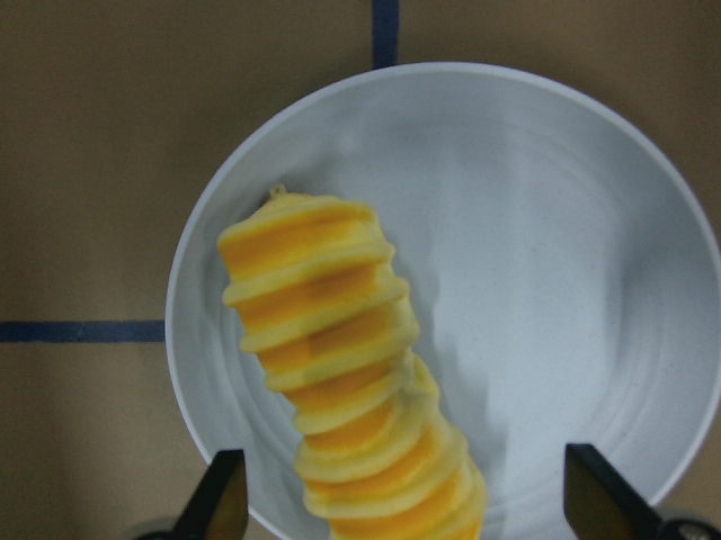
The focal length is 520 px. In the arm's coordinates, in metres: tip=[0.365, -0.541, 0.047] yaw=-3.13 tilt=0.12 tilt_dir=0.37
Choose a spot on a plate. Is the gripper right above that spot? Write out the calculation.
Plate: pixel (557, 258)
Where the gripper would land: (403, 434)
Gap right in the image ≈ 0.058 m
Gap up in the image ≈ 0.053 m
Image right, in the arm's axes = (cos(yaw), sin(yaw)) = (cos(-3.13), sin(-3.13)) = (-1.000, -0.012)
Image up, in the arm's axes = (-sin(yaw), cos(yaw)) = (0.012, -1.000)
Move = gap right * image right + gap up * image up = 0.058 * (-1.000, -0.012) + 0.053 * (0.012, -1.000) = (-0.057, -0.054) m
New position = tip + move = (0.365, -0.541) + (-0.057, -0.054) = (0.308, -0.595) m
Distance to move = sqrt((-0.057)^2 + (-0.054)^2) = 0.079 m
Lined up (within 0.02 m)? 0.079 >= 0.02, so no
